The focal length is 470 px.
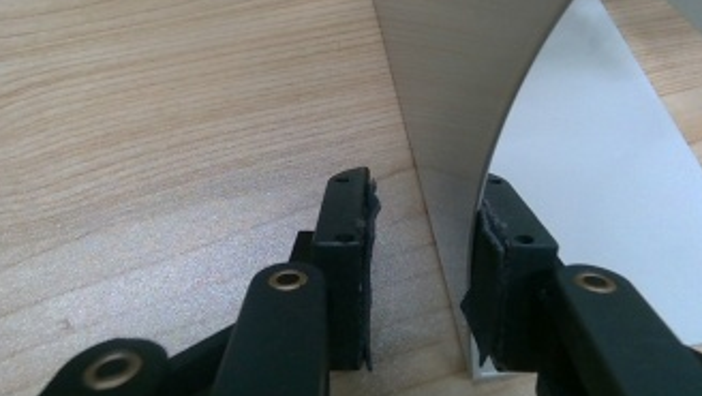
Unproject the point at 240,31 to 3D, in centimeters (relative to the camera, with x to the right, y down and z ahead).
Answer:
(-3.5, -5.3, 14.7)

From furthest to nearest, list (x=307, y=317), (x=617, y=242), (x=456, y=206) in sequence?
(x=617, y=242) > (x=456, y=206) > (x=307, y=317)

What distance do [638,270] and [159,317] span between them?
0.114 meters

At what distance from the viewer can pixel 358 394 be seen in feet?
0.317

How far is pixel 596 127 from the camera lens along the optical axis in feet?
0.451

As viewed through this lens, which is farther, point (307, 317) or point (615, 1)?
point (615, 1)

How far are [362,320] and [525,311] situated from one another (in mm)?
26

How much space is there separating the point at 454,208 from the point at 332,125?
57mm

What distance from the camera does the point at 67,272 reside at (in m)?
0.105

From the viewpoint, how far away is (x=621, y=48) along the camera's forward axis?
15.7 cm

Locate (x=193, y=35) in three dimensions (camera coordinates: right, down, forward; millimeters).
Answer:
(-49, -51, 145)

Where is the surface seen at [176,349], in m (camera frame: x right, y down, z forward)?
(-0.036, 0.031, 0.099)

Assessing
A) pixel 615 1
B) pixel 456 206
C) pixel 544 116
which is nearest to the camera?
pixel 456 206

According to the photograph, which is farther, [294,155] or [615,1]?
[615,1]

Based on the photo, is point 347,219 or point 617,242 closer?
point 347,219

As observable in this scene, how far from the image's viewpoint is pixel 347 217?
3.15 inches

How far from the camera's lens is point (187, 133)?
126mm

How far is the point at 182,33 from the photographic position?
145mm

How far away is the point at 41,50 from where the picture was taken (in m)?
0.137

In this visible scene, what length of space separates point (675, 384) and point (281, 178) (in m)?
0.093

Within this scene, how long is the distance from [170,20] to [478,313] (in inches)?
5.09

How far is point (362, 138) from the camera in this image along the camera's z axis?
13.0cm

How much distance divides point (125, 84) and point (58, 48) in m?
0.026
